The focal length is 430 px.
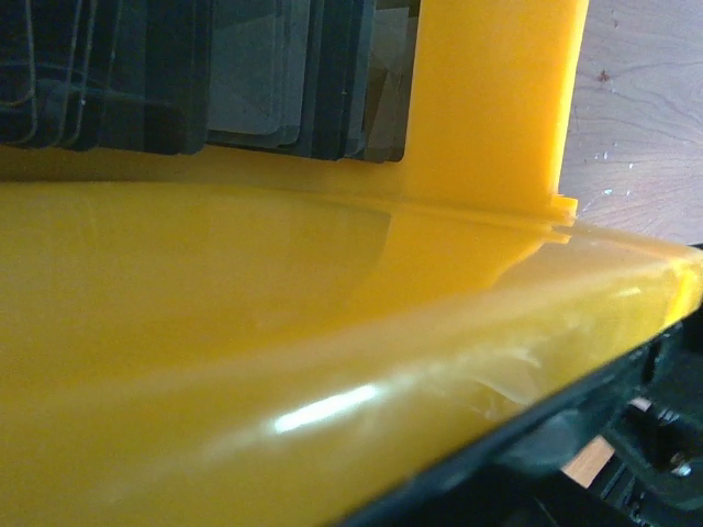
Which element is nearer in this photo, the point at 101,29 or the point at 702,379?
the point at 101,29

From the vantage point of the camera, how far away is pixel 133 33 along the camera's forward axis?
82 mm

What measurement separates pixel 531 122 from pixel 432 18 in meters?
0.039

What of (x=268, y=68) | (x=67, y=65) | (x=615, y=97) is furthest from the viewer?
(x=615, y=97)

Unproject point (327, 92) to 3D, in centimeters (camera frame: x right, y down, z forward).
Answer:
(-0.5, -4.3, 10.8)

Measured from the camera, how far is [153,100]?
88mm

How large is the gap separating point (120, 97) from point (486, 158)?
0.090 m

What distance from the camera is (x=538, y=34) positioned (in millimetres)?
110

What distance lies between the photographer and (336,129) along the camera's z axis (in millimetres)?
111

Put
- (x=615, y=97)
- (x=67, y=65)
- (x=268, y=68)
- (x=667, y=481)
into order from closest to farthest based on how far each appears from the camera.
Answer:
(x=67, y=65), (x=268, y=68), (x=667, y=481), (x=615, y=97)

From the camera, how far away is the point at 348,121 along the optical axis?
11.2cm

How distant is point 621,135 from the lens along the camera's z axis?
245 millimetres

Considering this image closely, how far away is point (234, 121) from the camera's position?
0.324ft

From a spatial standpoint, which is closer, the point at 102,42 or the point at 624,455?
the point at 102,42

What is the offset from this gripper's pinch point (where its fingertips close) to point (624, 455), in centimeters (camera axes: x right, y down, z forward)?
(9.7, 3.3, 5.5)

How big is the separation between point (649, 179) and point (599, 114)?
0.114 meters

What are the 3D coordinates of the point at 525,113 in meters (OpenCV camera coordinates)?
(0.047, -0.040, 0.114)

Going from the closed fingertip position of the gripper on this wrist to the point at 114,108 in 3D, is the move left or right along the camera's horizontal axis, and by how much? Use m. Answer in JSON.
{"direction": "left", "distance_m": 0.047}

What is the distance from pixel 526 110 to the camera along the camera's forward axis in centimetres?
11.4

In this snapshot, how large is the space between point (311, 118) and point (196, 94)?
2.8 centimetres

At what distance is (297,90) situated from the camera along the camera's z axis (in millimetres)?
104

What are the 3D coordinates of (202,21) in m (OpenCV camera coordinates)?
(-0.030, -0.050, 0.088)

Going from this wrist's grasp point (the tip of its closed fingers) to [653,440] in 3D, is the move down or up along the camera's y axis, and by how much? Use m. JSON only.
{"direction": "down", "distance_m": 0.026}

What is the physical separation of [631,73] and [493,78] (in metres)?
0.176

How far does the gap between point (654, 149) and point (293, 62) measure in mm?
292

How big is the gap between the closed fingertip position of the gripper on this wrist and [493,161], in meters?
0.077

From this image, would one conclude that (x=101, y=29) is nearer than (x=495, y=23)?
Yes
